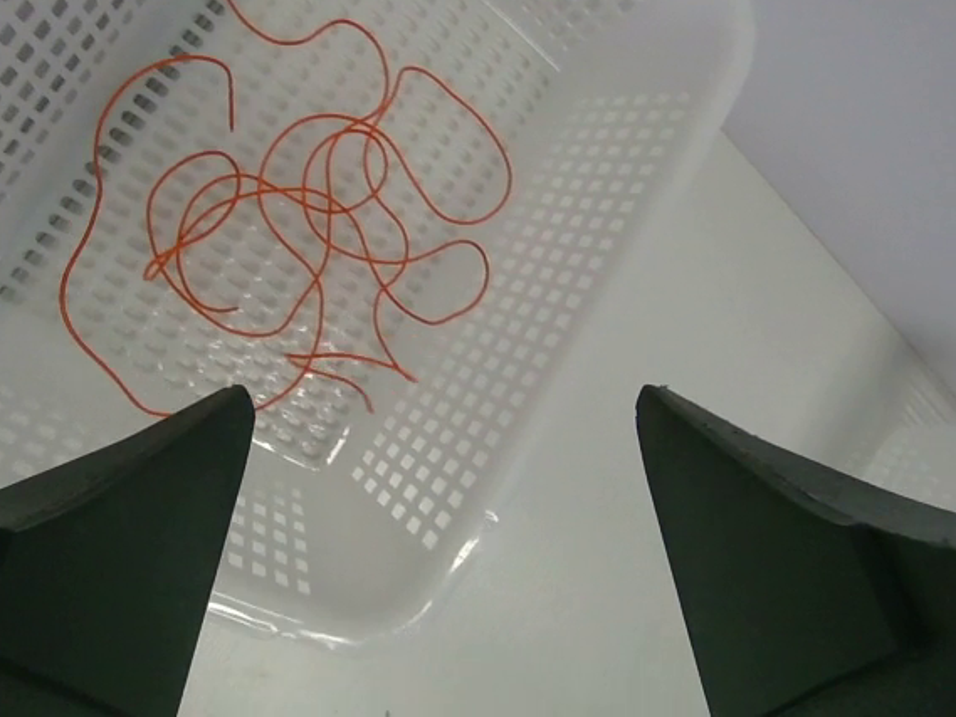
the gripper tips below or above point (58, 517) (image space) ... above
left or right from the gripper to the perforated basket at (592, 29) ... right
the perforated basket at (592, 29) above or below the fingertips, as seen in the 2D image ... above
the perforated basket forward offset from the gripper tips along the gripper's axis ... 27 centimeters
